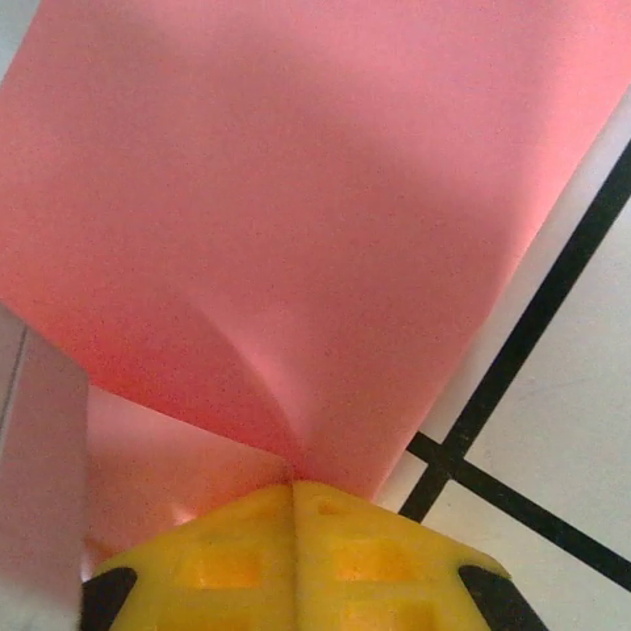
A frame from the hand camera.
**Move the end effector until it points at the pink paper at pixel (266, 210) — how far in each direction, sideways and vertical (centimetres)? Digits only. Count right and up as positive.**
(-0.5, 4.9)

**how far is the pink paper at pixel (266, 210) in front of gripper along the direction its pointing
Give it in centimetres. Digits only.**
2.2

